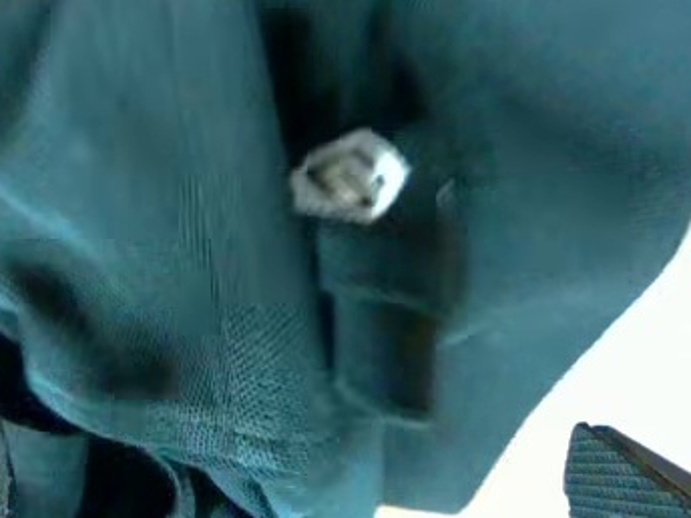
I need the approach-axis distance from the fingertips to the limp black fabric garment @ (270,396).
0.016 m
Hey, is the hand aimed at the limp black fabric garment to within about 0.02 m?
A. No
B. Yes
B
